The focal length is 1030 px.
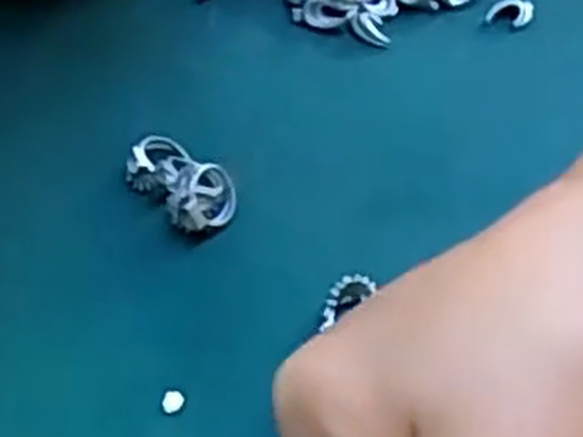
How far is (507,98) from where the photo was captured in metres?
0.389

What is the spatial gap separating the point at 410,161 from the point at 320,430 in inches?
6.84

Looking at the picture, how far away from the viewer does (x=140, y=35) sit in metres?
0.395

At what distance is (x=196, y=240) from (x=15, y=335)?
0.066 m

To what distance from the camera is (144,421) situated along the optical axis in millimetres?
295

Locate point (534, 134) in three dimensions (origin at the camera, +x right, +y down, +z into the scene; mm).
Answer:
(88, -31, 376)

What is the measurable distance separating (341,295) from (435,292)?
104 millimetres

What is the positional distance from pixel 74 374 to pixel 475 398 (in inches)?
5.77

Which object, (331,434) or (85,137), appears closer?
(331,434)

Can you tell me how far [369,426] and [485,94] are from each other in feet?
0.693

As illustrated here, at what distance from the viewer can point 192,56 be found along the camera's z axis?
390 millimetres

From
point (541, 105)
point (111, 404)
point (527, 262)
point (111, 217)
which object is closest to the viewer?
point (527, 262)

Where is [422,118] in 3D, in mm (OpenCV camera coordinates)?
(48, -37, 382)

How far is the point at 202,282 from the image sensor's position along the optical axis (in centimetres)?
32.7

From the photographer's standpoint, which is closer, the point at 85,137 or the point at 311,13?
the point at 85,137

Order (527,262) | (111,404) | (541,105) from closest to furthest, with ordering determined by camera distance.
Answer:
1. (527,262)
2. (111,404)
3. (541,105)

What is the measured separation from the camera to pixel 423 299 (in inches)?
8.45

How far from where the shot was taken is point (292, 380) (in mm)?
220

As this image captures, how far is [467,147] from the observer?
374 millimetres

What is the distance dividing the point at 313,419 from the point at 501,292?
0.046 metres

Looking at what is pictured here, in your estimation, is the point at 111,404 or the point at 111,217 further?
the point at 111,217

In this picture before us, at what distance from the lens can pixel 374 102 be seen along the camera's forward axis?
1.266 feet

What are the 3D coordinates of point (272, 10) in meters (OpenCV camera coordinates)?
(-0.008, -0.084, 0.412)
